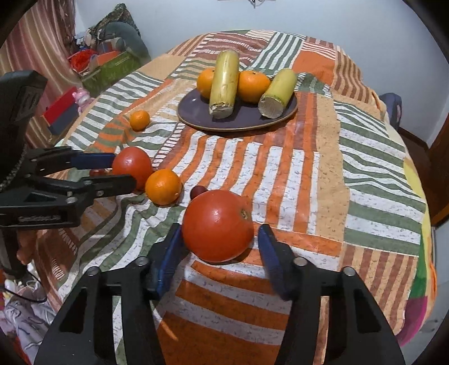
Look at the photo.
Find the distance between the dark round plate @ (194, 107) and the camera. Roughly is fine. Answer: Maybe 10 inches.
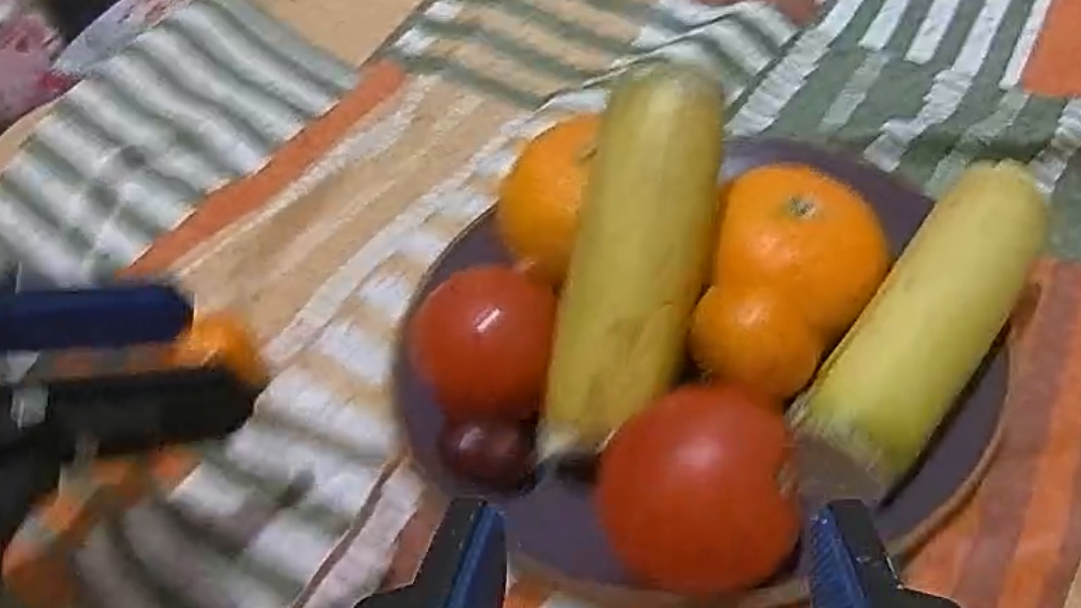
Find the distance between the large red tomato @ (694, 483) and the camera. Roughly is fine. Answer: Maybe 7 inches.
